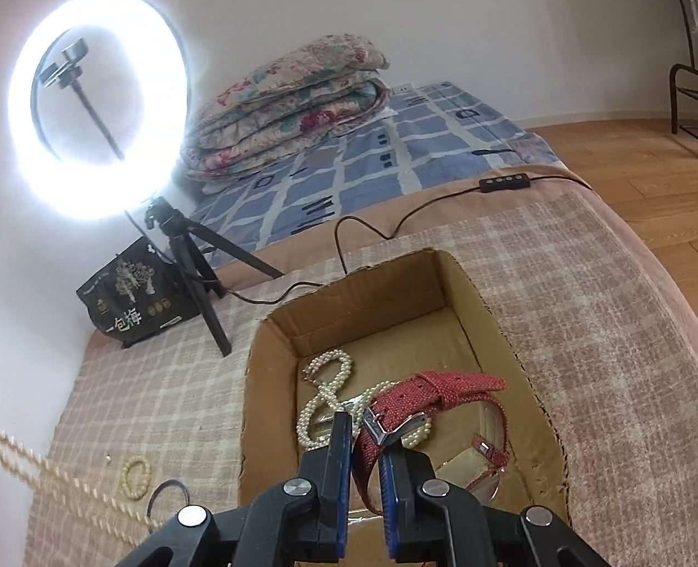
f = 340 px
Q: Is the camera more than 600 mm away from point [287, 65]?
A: yep
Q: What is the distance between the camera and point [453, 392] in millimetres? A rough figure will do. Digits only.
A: 101
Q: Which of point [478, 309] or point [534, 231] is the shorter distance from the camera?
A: point [478, 309]
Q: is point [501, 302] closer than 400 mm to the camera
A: yep
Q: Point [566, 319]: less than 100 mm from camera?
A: nope
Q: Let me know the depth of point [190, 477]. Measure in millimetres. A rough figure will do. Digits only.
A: 267
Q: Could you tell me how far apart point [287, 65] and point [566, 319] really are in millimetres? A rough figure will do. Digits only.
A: 984
